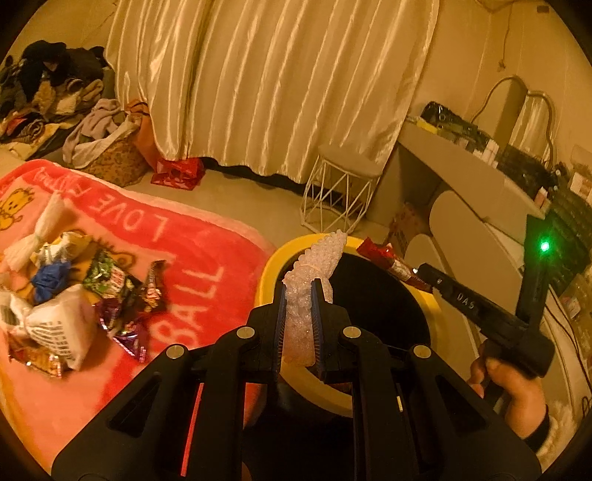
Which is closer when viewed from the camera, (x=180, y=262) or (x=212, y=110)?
(x=180, y=262)

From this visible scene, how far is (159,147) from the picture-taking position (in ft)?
3.77

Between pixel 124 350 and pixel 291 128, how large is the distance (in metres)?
1.31

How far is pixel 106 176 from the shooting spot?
3.163 feet

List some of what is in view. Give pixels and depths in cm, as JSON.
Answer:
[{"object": "pink blanket", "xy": [192, 259], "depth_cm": 27.6}, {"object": "basket", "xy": [111, 159], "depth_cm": 92.7}, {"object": "yellow-rimmed black bin", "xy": [268, 275], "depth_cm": 25.3}, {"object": "red bag", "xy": [177, 174], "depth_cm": 128.2}]

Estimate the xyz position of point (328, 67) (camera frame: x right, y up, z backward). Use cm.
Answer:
(17.8, 91.6, -99.1)

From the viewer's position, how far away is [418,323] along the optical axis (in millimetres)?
292

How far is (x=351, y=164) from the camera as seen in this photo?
105.6 cm

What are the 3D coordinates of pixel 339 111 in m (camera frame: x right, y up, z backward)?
(0.256, 0.725, -1.171)

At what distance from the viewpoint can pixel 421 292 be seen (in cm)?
31.5

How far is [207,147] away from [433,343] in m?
1.50

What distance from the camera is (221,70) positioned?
101.4cm

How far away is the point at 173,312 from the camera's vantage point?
0.691 ft

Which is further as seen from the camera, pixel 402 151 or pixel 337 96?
pixel 402 151

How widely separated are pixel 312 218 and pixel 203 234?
1.07 m

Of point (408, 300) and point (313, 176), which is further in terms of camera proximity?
point (313, 176)

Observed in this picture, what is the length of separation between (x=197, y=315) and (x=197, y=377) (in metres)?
0.18

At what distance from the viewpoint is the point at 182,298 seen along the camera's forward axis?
0.23 metres
